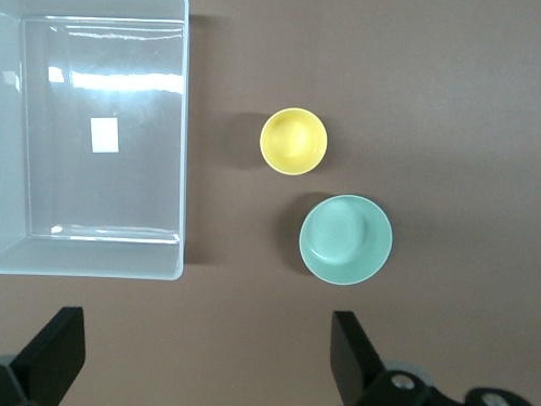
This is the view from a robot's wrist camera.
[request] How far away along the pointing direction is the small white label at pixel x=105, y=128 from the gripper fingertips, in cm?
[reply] Around 40.4 centimeters.
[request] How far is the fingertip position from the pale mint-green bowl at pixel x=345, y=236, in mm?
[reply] Around 450 millimeters.
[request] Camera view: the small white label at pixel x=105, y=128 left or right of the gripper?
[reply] Left.
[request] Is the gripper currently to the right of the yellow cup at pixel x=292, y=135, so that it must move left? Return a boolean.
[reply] False
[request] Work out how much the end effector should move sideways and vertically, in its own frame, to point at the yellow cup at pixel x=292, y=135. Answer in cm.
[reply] Right 8.6 centimeters / up 8.0 centimeters.
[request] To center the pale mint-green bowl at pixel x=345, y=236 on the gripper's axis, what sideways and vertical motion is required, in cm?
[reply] Right 16.3 centimeters / down 5.9 centimeters.
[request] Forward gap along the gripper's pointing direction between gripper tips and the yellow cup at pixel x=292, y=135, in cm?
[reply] Around 40.0 centimeters.
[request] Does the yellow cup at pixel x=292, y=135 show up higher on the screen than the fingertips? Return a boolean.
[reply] True.
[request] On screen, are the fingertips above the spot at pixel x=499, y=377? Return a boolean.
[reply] True.
